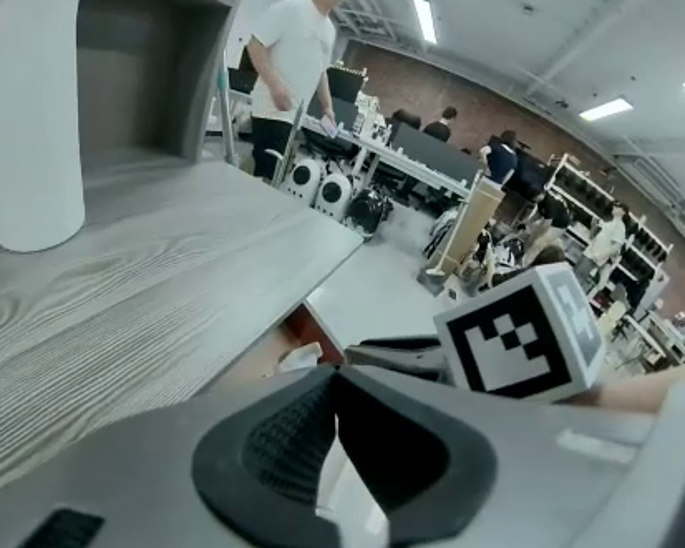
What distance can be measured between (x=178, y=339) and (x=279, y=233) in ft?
0.608

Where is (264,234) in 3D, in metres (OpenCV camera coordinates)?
(-0.094, -0.046, 0.291)

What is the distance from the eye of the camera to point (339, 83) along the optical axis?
6.777ft

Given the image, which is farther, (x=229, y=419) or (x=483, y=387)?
(x=483, y=387)

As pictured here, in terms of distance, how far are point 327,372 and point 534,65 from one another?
490.6cm

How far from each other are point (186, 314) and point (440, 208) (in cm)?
414.0

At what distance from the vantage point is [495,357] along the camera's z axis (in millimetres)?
121

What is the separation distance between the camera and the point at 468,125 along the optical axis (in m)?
3.927

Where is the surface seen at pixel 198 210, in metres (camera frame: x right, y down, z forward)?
(-0.179, -0.076, 0.274)

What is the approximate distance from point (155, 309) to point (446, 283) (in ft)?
7.487

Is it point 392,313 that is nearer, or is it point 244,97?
point 392,313

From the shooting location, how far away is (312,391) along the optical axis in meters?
0.093

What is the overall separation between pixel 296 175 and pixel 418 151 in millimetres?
1142

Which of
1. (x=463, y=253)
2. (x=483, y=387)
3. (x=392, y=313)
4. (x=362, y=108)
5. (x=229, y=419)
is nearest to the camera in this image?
(x=229, y=419)

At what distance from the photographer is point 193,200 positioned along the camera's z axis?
28.8cm

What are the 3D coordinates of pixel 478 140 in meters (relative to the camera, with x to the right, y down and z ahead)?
(2.565, -2.407, 3.958)

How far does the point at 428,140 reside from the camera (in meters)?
1.923

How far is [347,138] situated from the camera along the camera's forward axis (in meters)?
2.167

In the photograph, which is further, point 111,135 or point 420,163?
point 420,163

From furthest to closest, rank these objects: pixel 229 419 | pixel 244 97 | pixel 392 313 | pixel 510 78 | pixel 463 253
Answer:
pixel 510 78 > pixel 244 97 > pixel 463 253 > pixel 392 313 > pixel 229 419

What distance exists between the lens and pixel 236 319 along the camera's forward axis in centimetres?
18.6

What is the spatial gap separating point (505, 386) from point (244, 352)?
164 mm

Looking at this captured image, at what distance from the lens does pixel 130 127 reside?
1.033 ft
